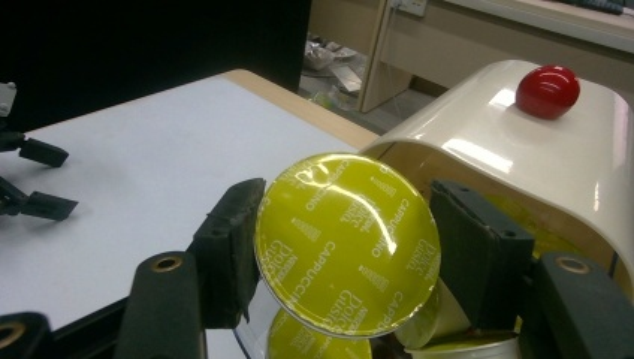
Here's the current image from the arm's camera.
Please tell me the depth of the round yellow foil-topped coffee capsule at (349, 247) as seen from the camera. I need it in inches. That's 3.4 inches.
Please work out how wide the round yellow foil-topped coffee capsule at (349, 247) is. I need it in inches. Around 2.0 inches, I'd say.
